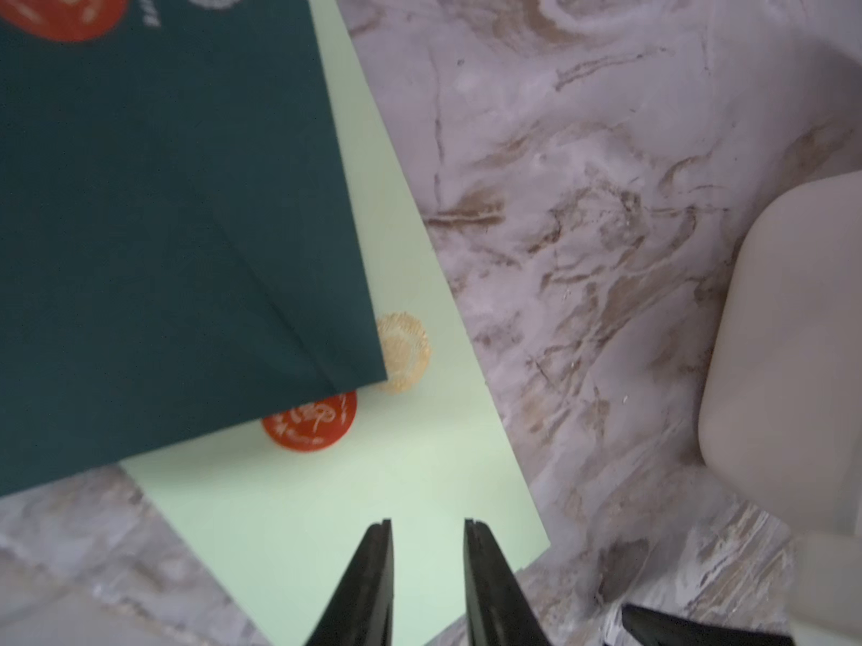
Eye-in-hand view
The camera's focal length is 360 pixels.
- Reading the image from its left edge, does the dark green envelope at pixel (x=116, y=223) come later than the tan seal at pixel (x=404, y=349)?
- No
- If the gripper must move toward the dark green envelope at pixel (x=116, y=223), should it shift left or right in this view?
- Left
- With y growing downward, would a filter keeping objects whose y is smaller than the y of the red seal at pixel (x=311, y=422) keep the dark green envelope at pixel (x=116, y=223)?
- Yes
